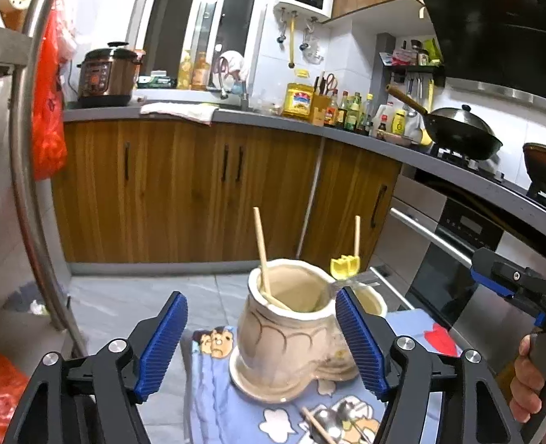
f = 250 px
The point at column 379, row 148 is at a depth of 75.7 centimetres.
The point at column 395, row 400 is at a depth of 5.1 centimetres.
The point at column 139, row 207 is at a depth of 94.8 centimetres.
